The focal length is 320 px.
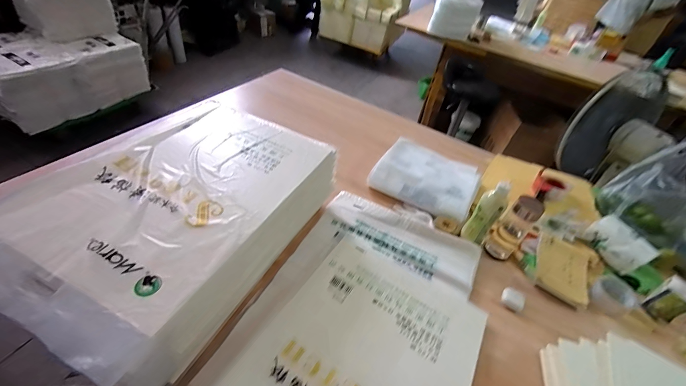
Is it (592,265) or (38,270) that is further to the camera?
(592,265)

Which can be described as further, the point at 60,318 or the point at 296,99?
the point at 296,99

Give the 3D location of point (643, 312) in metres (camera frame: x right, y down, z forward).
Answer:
(0.748, 0.298, 0.790)

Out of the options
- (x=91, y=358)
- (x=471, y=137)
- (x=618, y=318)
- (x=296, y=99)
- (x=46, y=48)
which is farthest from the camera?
(x=471, y=137)

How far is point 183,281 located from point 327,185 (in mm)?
429

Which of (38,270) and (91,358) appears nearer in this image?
(91,358)

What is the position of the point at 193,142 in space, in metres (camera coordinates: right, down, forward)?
(-0.339, -0.114, 0.721)

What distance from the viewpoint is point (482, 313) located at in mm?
718

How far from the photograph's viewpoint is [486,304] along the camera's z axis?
74.9cm

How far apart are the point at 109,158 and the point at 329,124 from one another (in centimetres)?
102.5

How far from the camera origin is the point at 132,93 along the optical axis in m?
2.306

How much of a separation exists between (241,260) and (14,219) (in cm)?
36.9

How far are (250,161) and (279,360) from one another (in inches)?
16.00

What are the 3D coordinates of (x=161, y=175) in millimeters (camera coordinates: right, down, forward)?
(-359, -34, 629)

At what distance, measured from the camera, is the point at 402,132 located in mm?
1430

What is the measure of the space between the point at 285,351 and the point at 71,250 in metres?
0.382

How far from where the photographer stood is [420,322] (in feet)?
2.210

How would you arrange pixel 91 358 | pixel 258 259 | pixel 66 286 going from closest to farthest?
pixel 91 358
pixel 66 286
pixel 258 259

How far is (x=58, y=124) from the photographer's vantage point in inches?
77.98

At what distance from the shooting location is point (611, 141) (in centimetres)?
113.6

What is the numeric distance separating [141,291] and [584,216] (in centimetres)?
112.4

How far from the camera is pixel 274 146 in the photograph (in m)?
0.762

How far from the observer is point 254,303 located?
2.175 feet
